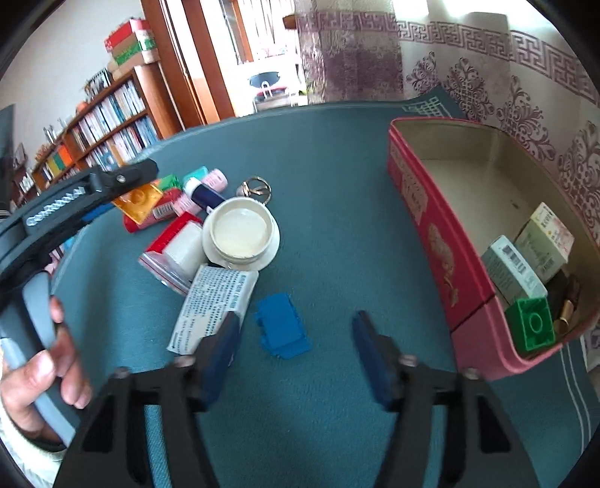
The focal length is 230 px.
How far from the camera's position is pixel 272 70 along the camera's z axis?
2218 mm

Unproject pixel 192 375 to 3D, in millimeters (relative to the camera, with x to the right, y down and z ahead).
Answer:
(-36, 42, 68)

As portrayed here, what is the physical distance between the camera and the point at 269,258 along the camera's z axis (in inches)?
7.42

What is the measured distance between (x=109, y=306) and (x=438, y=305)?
0.325 m

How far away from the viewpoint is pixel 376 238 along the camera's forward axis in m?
0.186

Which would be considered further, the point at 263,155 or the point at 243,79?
the point at 243,79

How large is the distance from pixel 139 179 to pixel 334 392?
192mm

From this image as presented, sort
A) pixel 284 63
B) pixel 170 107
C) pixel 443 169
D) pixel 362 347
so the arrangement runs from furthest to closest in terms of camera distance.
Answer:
pixel 284 63 > pixel 170 107 > pixel 443 169 > pixel 362 347

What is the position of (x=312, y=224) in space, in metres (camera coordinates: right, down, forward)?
(0.015, -0.030, 0.208)

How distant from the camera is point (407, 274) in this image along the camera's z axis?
0.161m

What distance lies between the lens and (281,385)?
13.1 centimetres

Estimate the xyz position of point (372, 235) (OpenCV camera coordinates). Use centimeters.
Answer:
(6.5, -1.8, 18.9)

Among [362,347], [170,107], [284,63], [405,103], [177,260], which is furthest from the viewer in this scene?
[284,63]

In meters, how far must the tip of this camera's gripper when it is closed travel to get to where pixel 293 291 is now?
0.044

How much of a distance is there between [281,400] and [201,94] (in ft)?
5.065

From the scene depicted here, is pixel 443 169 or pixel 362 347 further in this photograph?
pixel 443 169

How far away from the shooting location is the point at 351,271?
0.172m

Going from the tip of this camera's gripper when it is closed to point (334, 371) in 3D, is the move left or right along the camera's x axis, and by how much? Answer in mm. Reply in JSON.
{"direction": "right", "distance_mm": 23}

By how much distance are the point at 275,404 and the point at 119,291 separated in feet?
0.712

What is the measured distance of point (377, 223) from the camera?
0.642 ft

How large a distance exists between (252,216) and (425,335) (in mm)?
158

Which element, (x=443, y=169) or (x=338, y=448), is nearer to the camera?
(x=338, y=448)

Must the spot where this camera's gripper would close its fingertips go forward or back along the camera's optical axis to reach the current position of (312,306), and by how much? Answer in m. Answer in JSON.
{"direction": "forward", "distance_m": 0.032}

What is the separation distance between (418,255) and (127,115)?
4.931ft

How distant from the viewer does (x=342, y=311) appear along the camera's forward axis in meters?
0.155

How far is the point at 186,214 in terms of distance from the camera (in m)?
0.221

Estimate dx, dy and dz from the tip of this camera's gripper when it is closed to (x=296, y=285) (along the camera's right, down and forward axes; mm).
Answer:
(-1, -15, 46)
